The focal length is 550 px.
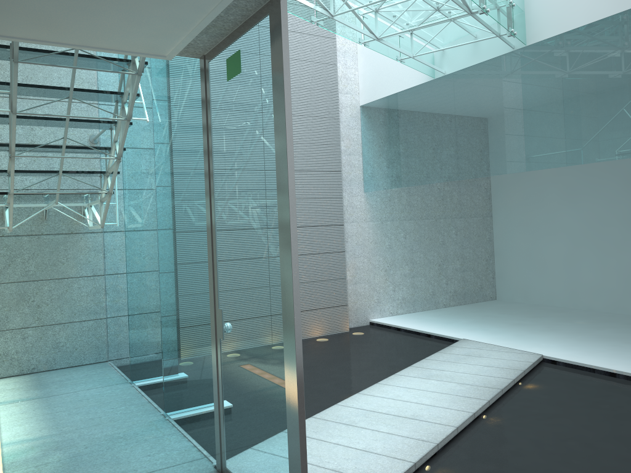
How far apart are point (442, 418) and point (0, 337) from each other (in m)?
3.73

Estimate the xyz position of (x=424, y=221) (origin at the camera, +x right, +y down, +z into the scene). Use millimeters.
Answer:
(1453, 51, 7254)

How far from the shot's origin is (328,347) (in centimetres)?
555

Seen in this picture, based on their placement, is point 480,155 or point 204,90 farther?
point 480,155

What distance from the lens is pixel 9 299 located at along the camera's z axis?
471 centimetres

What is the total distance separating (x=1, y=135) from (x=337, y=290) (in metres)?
3.69

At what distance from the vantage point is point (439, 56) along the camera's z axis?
5576 millimetres

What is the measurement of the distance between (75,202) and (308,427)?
3.13m

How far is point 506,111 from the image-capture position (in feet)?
16.1

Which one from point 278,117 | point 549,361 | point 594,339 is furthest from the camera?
point 594,339

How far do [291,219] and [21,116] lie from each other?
2352 millimetres

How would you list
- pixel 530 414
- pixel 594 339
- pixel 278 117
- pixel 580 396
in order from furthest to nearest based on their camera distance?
pixel 594 339 → pixel 580 396 → pixel 530 414 → pixel 278 117

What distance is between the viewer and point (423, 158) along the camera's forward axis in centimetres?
583

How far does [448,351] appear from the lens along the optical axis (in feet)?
16.1

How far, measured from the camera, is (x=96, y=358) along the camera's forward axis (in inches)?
199

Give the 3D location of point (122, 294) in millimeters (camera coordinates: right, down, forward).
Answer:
(-1583, 627, 4476)

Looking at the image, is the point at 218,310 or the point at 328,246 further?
the point at 328,246

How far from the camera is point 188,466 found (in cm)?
275

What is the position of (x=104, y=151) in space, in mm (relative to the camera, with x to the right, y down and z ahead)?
(-1532, -478, 3965)

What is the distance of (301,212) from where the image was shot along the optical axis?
6064 mm

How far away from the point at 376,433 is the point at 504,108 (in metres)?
3.17

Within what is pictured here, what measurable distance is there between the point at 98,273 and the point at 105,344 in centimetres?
67

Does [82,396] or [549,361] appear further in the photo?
[549,361]
